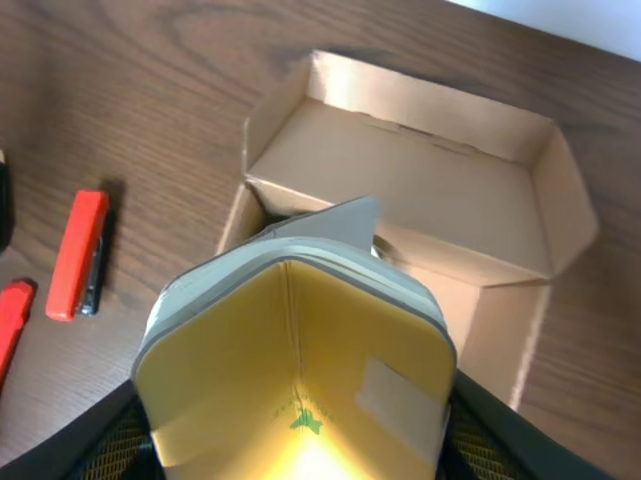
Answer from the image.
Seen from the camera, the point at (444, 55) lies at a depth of 38 centimeters.
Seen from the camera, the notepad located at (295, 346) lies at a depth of 7 centimeters.
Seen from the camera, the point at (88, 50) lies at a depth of 38 centimeters.
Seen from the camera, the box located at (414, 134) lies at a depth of 37 centimeters.
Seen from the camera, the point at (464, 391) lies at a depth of 8 centimeters.
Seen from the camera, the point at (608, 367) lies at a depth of 34 centimeters.
